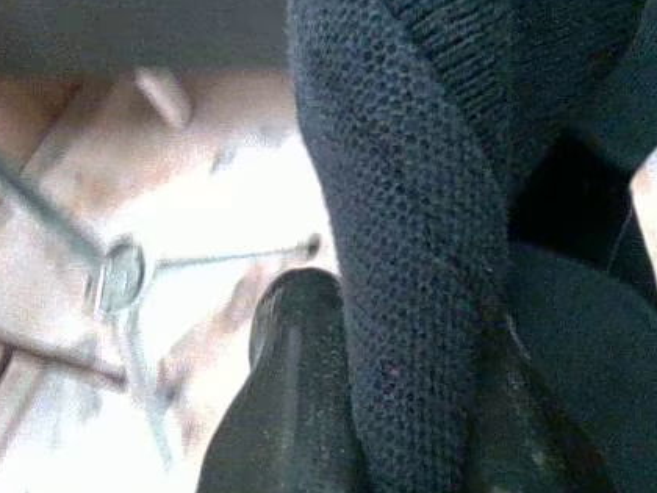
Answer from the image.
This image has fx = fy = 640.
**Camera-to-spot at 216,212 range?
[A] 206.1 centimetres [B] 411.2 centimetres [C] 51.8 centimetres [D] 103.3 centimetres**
D

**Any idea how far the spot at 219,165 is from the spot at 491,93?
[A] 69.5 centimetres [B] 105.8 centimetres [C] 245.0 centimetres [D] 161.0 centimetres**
B

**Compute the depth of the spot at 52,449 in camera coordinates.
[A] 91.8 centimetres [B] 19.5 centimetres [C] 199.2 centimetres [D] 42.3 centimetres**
A

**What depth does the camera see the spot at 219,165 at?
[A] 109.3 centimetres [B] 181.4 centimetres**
A

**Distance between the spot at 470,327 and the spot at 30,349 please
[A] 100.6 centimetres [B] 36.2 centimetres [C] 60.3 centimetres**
A

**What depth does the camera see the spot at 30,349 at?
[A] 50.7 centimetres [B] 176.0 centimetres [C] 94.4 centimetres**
C

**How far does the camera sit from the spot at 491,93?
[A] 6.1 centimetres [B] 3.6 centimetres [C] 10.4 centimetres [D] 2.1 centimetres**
A

